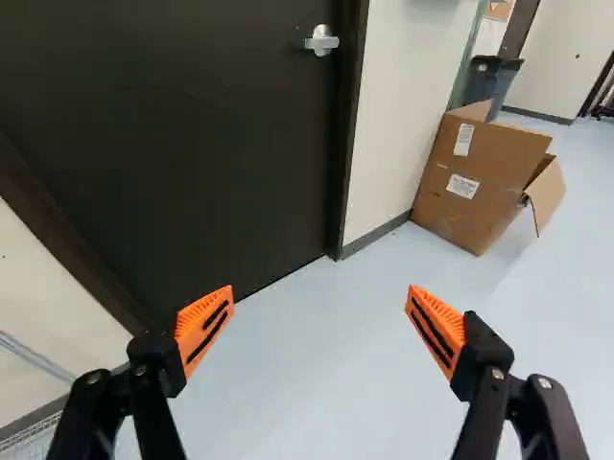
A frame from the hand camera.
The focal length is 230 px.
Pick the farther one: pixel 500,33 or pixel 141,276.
Pixel 500,33
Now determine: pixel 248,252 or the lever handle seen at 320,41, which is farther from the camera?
Pixel 248,252
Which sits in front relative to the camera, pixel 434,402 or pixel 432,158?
Pixel 434,402
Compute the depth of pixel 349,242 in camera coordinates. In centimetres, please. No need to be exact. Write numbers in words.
One hundred twenty-four centimetres
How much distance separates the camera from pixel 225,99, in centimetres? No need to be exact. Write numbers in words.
Sixty-three centimetres
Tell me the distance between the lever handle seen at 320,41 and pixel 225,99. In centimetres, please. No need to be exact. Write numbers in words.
Thirty-one centimetres
